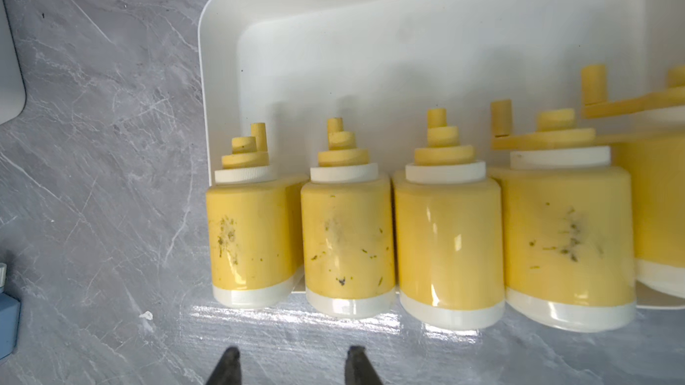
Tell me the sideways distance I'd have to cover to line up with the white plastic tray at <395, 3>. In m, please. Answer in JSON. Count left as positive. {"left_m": -0.066}
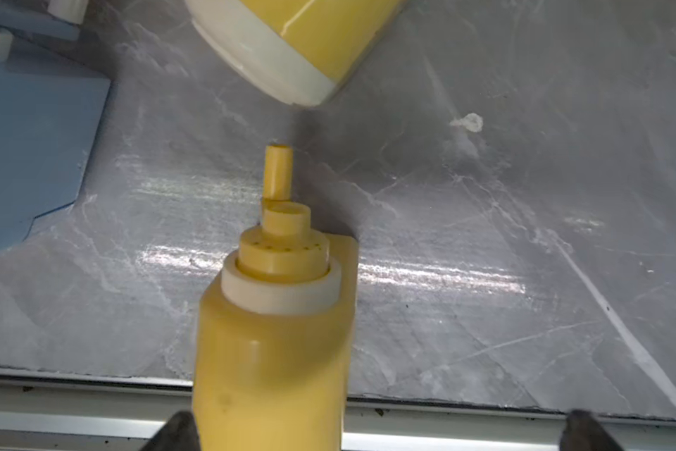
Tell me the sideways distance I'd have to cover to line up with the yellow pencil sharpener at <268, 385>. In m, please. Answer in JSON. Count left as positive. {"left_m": 0.031}
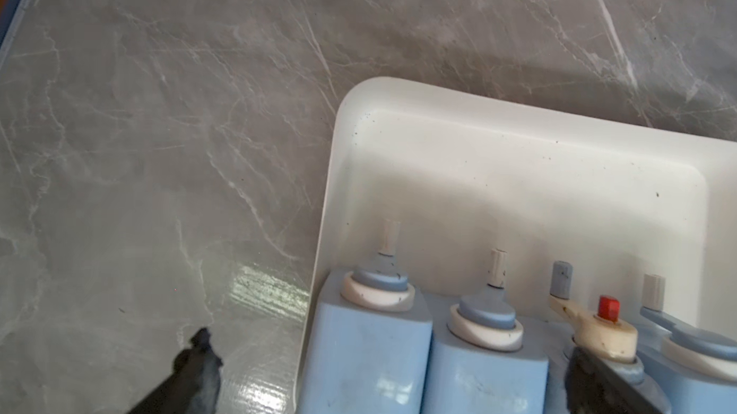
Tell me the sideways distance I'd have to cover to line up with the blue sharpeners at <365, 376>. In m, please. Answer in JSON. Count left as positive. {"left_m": 0.013}
